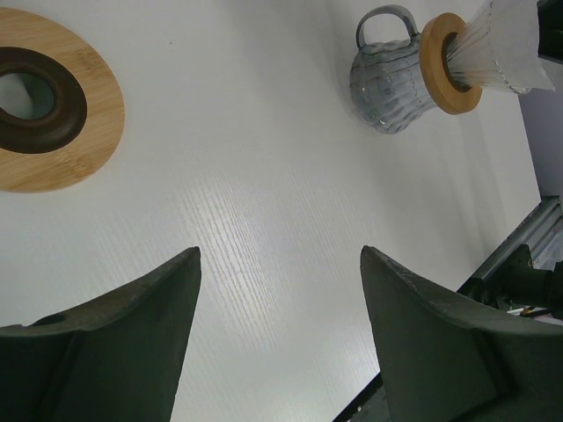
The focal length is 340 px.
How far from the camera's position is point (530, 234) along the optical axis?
66.1 cm

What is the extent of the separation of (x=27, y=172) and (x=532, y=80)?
386 mm

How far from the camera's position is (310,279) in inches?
14.20

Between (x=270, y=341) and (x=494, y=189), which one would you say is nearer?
(x=270, y=341)

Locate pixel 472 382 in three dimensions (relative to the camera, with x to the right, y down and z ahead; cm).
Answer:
(3.5, 3.2, 6.4)

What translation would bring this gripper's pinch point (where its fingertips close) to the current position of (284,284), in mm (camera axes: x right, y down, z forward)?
(2, 53, 193)

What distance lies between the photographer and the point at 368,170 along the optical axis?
0.41 metres

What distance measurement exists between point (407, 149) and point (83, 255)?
15.53 inches

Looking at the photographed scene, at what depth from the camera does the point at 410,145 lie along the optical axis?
18.27 inches

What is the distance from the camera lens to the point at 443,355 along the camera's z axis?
0.07 m

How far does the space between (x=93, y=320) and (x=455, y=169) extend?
551 millimetres

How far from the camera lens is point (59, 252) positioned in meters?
0.24

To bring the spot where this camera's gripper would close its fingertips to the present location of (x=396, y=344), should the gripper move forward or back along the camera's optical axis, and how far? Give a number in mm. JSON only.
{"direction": "back", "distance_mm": 44}

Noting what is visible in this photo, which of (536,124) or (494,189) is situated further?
(536,124)

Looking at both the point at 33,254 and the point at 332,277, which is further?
the point at 332,277

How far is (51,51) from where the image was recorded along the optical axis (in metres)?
0.23

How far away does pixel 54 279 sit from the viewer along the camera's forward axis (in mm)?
236

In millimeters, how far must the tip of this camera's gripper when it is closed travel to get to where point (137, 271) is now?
165

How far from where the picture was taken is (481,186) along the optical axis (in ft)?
1.86

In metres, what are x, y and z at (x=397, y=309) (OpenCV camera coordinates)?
(0.034, 0.029, 0.104)

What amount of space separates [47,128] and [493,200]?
635 millimetres

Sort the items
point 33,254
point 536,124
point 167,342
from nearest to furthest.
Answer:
point 167,342
point 33,254
point 536,124

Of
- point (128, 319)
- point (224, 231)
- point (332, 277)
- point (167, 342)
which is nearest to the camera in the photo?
point (128, 319)

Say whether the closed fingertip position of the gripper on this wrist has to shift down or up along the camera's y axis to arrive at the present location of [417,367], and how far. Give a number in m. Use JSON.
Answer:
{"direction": "down", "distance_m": 0.023}

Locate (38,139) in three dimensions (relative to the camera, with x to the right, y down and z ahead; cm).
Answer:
(-16.1, -4.9, 22.2)

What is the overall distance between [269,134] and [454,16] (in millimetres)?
219

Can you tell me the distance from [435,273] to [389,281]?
42.1cm
